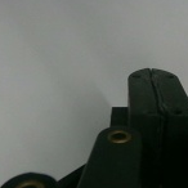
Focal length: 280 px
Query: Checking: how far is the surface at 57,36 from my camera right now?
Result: I'd estimate 5.3 inches.
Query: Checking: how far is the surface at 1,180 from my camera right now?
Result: I'd estimate 4.4 inches.
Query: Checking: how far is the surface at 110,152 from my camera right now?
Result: I'd estimate 2.6 inches.
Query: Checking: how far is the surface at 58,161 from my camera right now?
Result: I'd estimate 4.6 inches.
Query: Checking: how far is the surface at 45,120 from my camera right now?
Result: I'd estimate 4.8 inches.
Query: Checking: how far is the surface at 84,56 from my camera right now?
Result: I'd estimate 5.3 inches.
